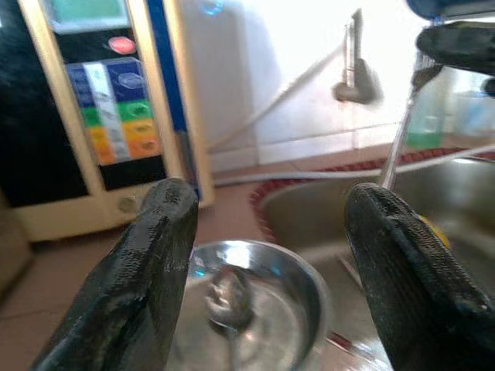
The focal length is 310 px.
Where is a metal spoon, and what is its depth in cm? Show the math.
Pixel: (229, 297)
Edges: (209, 318), (251, 317)
Size in the image = √((251 - 209)² + (318 - 317)²) = 42 px
Real size ≈ 3.3 cm
Distance from the camera = focal length · real size / size in the image = 310 · 3.3 / 42 = 24.4 cm
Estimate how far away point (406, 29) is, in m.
0.531
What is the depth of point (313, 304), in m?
0.230
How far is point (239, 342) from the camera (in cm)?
23.1
